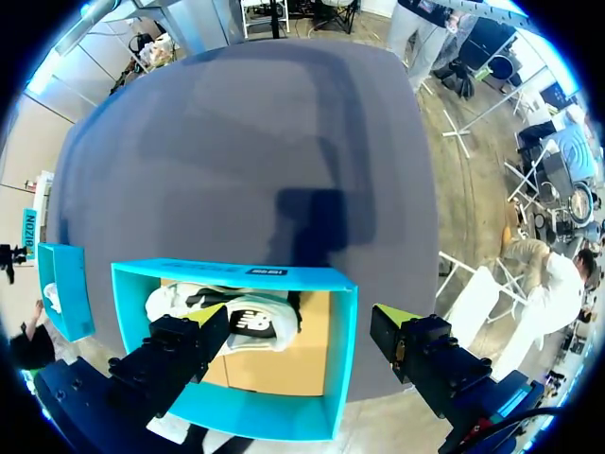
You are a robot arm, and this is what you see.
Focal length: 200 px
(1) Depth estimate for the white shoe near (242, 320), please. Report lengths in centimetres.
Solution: 29.4
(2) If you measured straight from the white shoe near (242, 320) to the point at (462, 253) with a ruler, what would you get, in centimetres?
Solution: 155.2
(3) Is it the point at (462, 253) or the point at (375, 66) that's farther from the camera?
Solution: point at (462, 253)
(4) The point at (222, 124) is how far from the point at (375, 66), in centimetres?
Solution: 43.9
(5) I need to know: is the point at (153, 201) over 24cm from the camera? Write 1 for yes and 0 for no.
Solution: 1
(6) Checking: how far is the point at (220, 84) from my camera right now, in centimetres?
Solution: 37.7
